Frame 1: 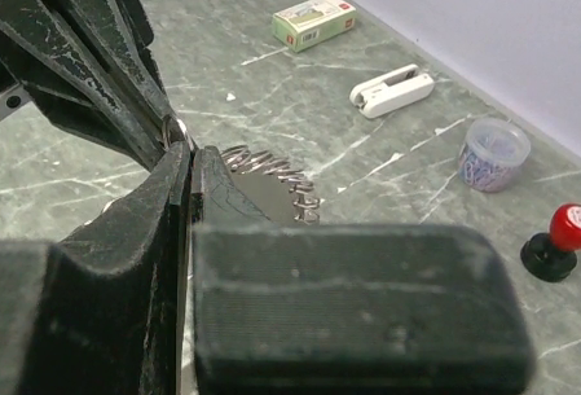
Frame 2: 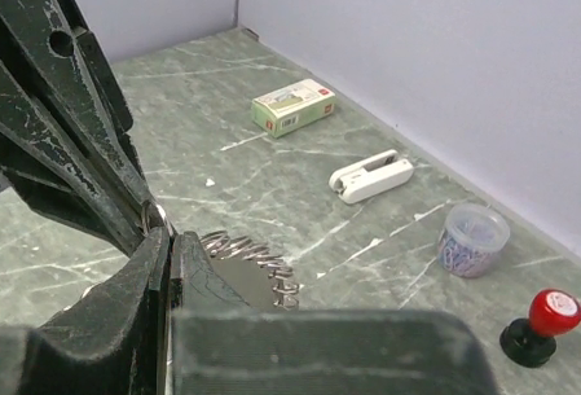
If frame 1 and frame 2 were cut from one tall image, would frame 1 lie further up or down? Down.
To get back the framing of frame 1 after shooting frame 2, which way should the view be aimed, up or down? Down.
